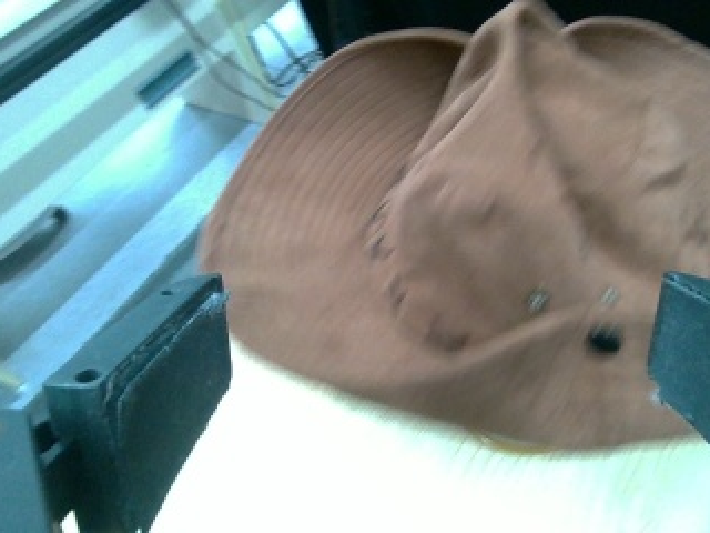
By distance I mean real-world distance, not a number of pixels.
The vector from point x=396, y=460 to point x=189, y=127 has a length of 179 cm.
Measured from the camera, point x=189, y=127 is 190 cm away.
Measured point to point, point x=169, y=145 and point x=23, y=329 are 80 cm apart.
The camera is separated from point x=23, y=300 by 160 cm.
